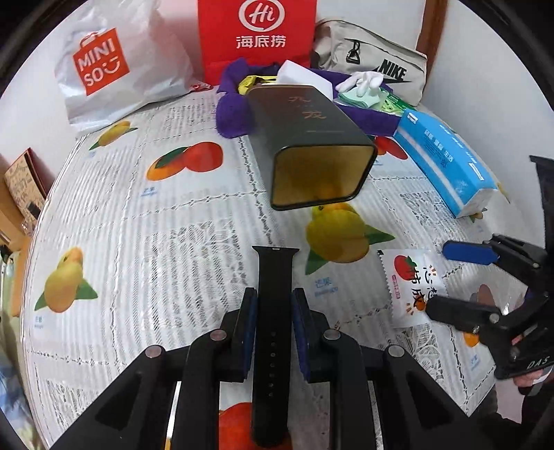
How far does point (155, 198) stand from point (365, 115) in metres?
0.267

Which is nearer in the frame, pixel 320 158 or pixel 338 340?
pixel 338 340

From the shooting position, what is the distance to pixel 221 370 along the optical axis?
0.065 metres

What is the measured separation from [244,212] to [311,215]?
54mm

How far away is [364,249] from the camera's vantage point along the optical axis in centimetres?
15.5

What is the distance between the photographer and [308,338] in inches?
3.16

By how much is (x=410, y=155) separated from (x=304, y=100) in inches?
7.40

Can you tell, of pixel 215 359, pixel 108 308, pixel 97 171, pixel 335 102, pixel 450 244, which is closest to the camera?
pixel 215 359

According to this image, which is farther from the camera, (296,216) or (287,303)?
(296,216)

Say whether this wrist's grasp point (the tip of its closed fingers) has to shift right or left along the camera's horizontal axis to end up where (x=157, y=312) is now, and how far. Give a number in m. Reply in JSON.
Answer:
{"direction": "left", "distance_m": 0.077}

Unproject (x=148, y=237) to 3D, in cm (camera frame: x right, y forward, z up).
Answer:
(-9.9, 14.9, 0.3)

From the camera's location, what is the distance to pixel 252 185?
183 mm

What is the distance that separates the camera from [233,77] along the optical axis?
287mm

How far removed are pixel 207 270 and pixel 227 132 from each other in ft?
0.526

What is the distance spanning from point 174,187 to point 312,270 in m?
0.141

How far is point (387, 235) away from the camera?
164 millimetres

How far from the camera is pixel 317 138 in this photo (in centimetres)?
12.3

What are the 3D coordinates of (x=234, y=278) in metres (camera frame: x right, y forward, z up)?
(-0.026, 0.137, -0.025)

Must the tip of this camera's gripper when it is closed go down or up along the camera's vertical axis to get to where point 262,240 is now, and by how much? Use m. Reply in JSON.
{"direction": "up", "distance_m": 0.035}

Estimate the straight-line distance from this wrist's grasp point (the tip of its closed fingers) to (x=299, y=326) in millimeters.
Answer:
43

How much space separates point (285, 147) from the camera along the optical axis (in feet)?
0.387

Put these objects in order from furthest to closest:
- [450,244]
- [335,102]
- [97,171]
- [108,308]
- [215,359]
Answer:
1. [335,102]
2. [97,171]
3. [450,244]
4. [108,308]
5. [215,359]

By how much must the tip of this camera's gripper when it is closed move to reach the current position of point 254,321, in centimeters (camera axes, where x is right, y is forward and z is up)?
(-0.9, -3.1, -0.5)

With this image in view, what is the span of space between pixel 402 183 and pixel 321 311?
17.6 centimetres

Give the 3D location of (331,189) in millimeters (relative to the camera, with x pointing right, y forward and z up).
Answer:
(46, 162, 41)

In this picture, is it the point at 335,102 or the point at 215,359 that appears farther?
the point at 335,102

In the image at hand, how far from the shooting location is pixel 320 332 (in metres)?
0.084
